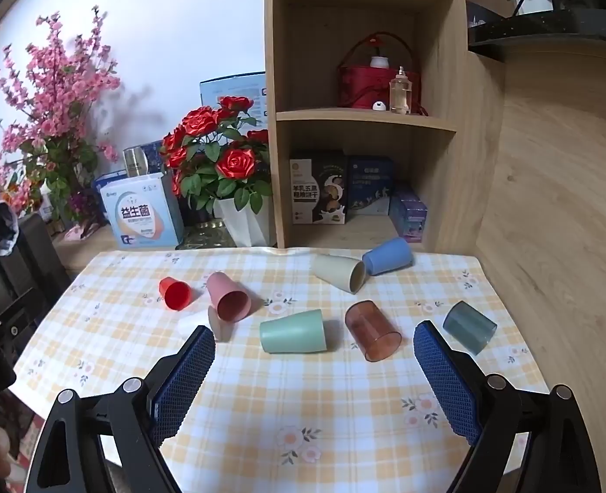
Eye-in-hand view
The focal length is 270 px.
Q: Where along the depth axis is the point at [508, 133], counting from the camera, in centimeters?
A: roughly 44.5 cm
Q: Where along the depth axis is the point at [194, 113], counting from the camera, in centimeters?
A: roughly 53.5 cm
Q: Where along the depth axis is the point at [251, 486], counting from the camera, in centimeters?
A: roughly 23.9 cm
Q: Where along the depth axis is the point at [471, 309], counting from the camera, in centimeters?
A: roughly 41.3 cm
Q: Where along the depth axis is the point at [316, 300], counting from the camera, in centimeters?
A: roughly 54.7 cm
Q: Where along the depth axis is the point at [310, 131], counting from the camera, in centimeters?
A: roughly 85.7 cm
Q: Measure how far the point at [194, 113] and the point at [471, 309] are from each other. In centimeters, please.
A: roughly 71.2 cm
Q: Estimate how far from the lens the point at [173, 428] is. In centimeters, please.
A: roughly 6.6 cm
